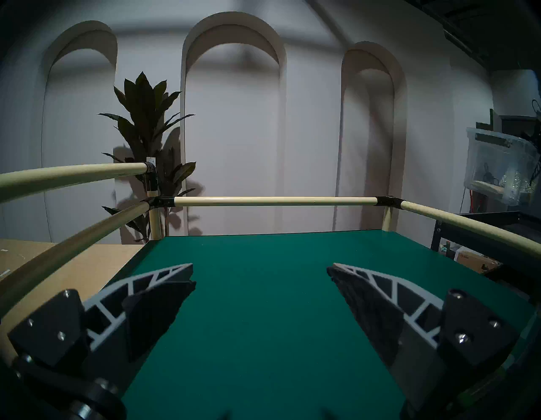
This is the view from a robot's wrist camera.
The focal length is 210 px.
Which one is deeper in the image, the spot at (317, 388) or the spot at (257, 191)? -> The spot at (257, 191).
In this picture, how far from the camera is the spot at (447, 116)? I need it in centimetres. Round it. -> ~217 centimeters.
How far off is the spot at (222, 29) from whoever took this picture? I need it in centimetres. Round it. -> ~157 centimeters.
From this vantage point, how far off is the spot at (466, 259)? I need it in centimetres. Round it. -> ~153 centimeters.
